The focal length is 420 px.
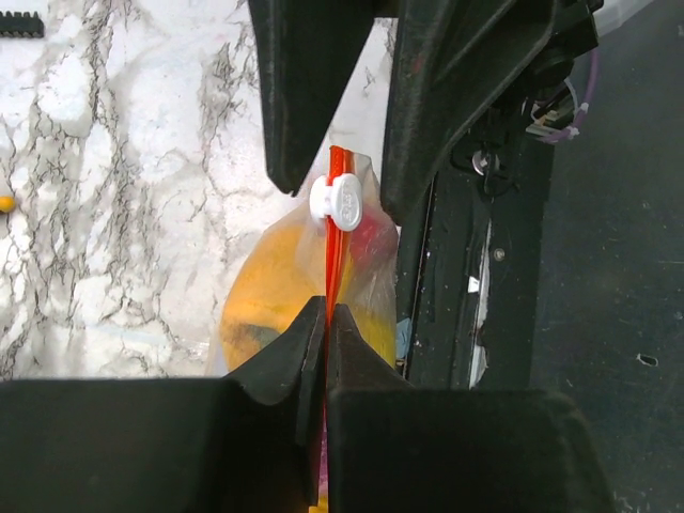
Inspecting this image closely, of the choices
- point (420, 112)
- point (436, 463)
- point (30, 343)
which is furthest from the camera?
point (30, 343)

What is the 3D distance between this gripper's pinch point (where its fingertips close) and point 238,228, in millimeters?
260

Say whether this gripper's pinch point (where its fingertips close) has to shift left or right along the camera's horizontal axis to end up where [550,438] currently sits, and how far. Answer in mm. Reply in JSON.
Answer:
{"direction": "right", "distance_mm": 22}

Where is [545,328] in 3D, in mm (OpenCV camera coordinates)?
(204, 68, 423)

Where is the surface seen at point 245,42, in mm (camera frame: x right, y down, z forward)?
(-100, -221, 418)

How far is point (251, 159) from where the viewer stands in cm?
40.0

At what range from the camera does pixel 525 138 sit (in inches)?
17.84

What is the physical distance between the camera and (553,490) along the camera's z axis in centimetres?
2.9

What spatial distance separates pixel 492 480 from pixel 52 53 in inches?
19.57

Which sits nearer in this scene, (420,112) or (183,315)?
(420,112)

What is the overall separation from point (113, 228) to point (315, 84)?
1.016 feet

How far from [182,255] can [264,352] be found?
0.307 metres

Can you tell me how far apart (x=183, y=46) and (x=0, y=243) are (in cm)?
24.3

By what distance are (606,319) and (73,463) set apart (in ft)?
1.659

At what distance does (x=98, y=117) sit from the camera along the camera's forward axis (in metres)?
0.381

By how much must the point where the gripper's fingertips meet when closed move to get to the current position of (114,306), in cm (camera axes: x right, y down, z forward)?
(-19.2, 2.0, 20.9)

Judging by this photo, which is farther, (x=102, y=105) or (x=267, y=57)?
(x=102, y=105)

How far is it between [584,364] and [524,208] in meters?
0.171

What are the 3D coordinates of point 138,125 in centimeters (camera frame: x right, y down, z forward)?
(-19.2, -12.7, 38.6)

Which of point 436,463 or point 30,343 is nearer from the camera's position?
point 436,463

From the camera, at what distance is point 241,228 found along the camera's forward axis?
1.273ft

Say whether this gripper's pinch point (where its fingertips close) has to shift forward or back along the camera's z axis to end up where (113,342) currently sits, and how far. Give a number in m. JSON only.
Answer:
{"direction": "forward", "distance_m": 0.205}

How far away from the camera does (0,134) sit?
36.5 centimetres

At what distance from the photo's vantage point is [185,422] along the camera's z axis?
32 millimetres

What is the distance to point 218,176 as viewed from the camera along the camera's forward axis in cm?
39.2

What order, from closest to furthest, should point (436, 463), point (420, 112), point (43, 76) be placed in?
1. point (436, 463)
2. point (420, 112)
3. point (43, 76)

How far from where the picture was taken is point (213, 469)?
36 mm
